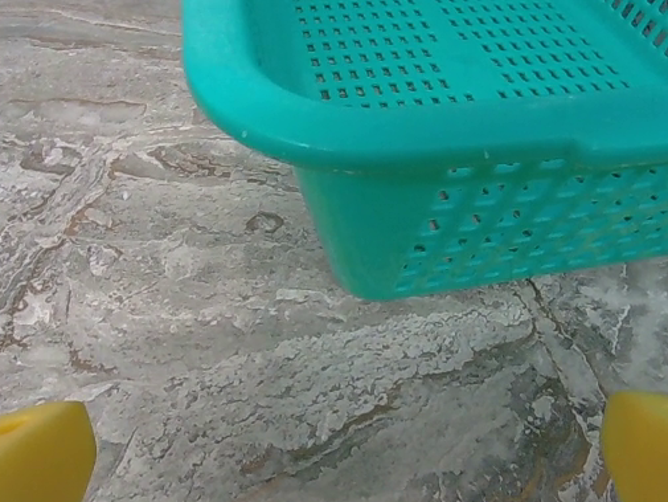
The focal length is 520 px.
Question: I want the one farther from the camera, point column 121, row 180 or point column 101, row 322.
Answer: point column 121, row 180

Question: What's the length of the vector from point column 91, row 188 to point column 121, row 180? I need it in cm. Digits only.
Answer: 1.2

Question: From where this photo was taken, how far away is point column 176, row 223? I need it in cm. Digits only.
Answer: 20.7

Question: Quick one: depth of point column 150, row 461? I need it in cm. Digits only.
Answer: 15.1

Question: distance camera point column 578, row 346
I need it in cm. Digits only.
Answer: 17.7

Question: Range to point column 91, row 188? I need it in cm. Digits only.
Answer: 21.8

